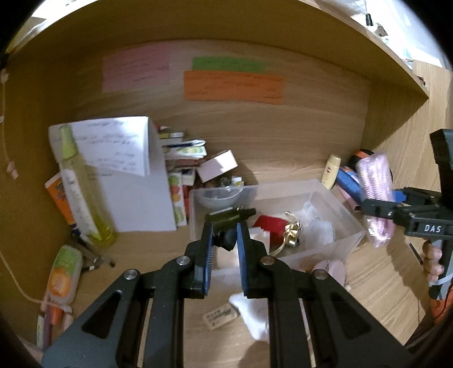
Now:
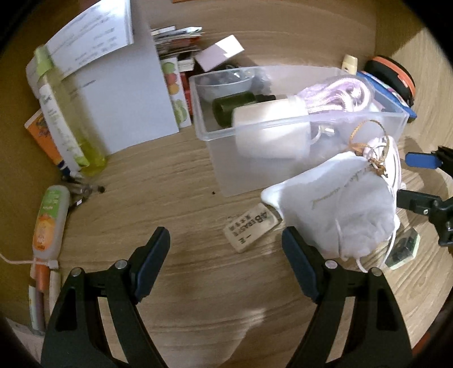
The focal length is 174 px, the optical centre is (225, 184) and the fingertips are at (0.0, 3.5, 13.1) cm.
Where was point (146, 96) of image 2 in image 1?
[153, 200]
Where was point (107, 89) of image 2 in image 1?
[122, 185]
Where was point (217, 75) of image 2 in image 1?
[212, 189]
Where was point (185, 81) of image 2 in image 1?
[186, 191]
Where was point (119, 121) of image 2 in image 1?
[129, 210]
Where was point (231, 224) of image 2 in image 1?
[207, 314]
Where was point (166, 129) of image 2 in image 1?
[166, 225]
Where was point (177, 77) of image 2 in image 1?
[179, 189]
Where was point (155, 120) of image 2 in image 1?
[158, 216]
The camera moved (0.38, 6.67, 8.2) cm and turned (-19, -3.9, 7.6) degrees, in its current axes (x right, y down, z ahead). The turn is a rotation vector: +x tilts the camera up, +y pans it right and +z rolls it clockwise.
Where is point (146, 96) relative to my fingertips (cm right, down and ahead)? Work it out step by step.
Match in image 1: (153, 200)
Lens distortion: too large to triangulate
Depth by eye ≈ 19.1 cm
Right of the camera ≈ -10.4 cm
Down from the camera ≈ -11.6 cm
Offset = (right, down, depth) - fingertips = (-10.4, -11.6, 19.1) - (0.0, 3.5, 13.1) = (-10.4, -15.1, 6.0) cm
Between the fingers? no
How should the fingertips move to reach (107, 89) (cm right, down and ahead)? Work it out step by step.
Match in image 1: (122, 185)
Lens distortion: too large to triangulate
Depth by eye ≈ 16.5 cm
Right of the camera ≈ -15.6 cm
Down from the camera ≈ -12.5 cm
Offset = (right, down, depth) - fingertips = (-15.6, -12.5, 16.5) - (0.0, 3.5, 13.1) = (-15.6, -16.0, 3.4) cm
Between the fingers? no
